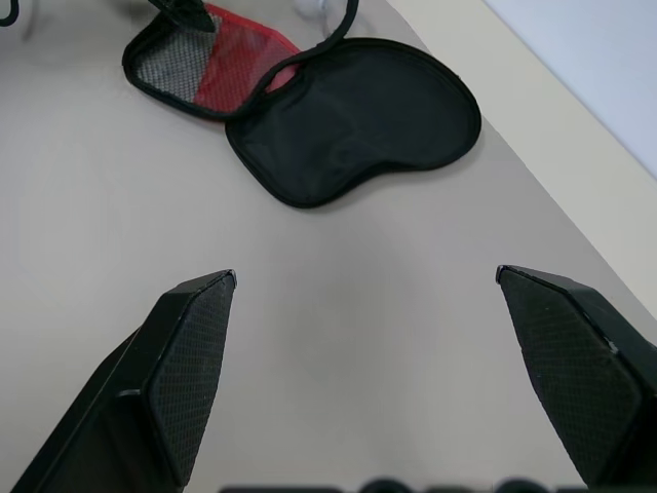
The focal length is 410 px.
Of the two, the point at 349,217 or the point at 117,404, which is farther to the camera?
the point at 349,217

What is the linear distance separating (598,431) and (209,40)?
15.09 inches

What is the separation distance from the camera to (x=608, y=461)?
0.065 metres

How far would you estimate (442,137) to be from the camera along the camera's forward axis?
1.244 ft

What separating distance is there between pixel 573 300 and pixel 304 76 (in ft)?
1.103

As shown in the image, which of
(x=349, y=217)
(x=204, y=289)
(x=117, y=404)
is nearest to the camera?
(x=117, y=404)

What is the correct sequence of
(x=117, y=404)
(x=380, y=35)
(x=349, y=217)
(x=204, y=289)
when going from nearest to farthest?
1. (x=117, y=404)
2. (x=204, y=289)
3. (x=349, y=217)
4. (x=380, y=35)

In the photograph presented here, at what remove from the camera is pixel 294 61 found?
35.8cm

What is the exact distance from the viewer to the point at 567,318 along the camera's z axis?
0.075m

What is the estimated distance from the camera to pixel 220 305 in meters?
0.094

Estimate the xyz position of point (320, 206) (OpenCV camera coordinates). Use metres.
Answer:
(-0.002, -0.031, 0.318)

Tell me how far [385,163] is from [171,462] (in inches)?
12.03

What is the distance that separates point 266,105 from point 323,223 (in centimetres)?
11.4

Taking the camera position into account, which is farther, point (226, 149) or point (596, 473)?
point (226, 149)

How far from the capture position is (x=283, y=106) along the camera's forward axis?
0.342 metres

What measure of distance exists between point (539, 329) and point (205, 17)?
363 millimetres

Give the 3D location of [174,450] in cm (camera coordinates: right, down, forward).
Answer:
(-2.5, 3.4, 6.7)

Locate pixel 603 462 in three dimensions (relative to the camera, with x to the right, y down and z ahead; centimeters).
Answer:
(4.6, 3.6, 6.6)

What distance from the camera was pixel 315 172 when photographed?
323 mm

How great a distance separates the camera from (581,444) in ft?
0.234

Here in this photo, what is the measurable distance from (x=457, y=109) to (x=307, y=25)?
0.173 meters

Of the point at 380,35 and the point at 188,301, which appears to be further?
the point at 380,35

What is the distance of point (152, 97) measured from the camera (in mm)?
324
